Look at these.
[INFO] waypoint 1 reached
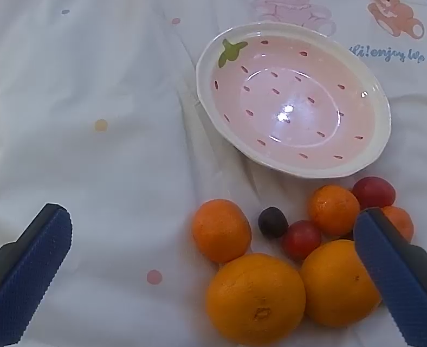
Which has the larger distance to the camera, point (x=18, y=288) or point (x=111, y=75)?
Point (x=111, y=75).
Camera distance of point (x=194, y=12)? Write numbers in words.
Three hundred fifty-nine millimetres.
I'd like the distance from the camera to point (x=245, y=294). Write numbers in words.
One hundred ninety-one millimetres.
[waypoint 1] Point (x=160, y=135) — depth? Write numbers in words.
Two hundred sixty-seven millimetres.
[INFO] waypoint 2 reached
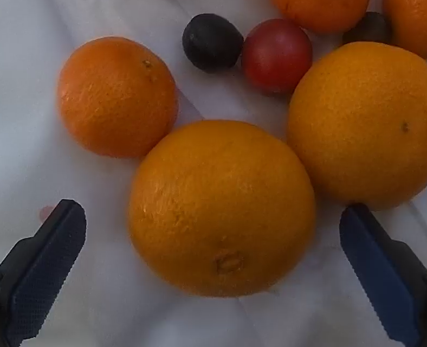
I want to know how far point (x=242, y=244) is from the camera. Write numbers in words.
Ninety-four millimetres.
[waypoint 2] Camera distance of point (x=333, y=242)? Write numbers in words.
One hundred twenty-eight millimetres.
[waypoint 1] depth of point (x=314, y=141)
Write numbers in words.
Three hundred four millimetres.
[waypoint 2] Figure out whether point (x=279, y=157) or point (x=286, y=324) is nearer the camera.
Point (x=279, y=157).
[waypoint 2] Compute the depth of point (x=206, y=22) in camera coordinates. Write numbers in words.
One hundred seventeen millimetres.
